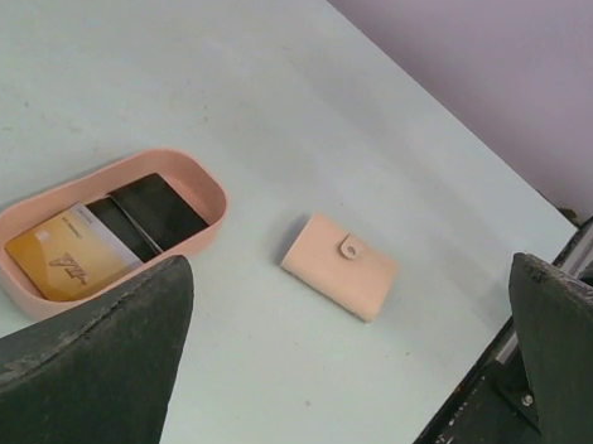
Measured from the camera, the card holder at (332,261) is 21.0 inches away.
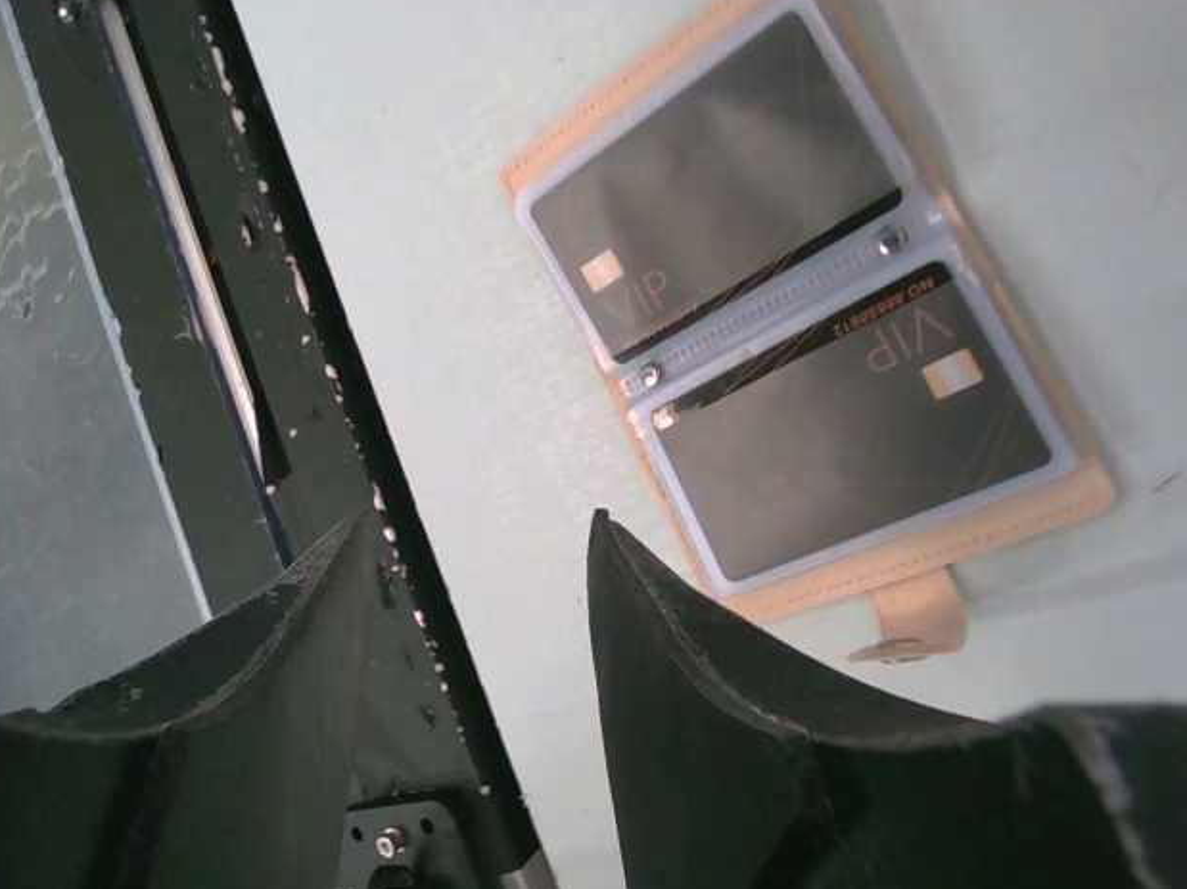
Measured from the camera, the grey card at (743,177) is 8.3 inches away.
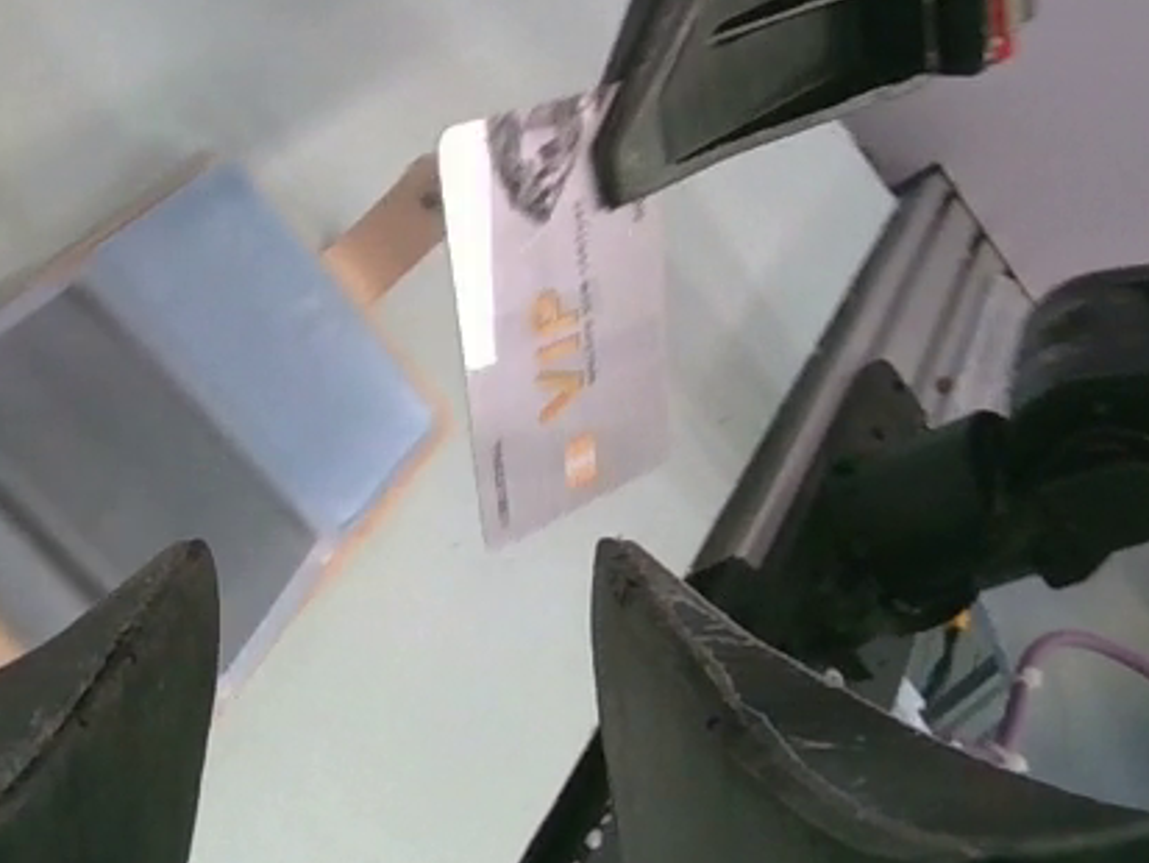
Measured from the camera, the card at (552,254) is 9.2 inches away.
